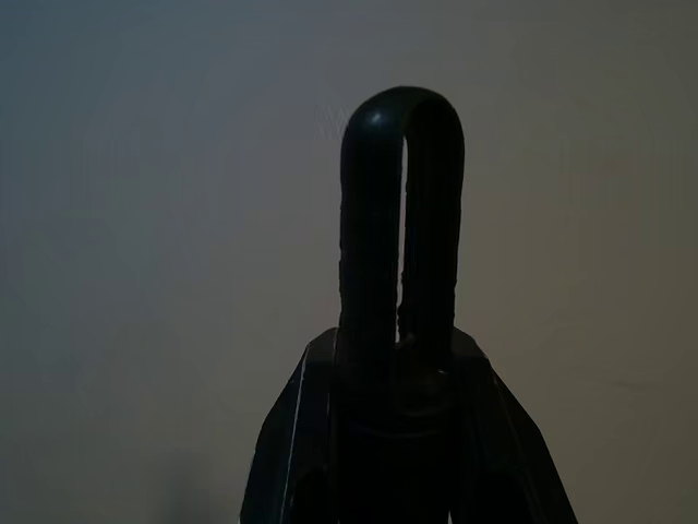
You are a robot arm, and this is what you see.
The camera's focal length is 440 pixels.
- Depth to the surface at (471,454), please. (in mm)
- ~66 mm
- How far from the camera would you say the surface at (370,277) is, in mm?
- ~67 mm
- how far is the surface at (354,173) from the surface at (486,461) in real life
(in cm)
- ~5 cm
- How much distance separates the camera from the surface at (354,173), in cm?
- ~7 cm
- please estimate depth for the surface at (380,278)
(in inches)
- ~3 in
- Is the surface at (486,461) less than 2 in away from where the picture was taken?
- no
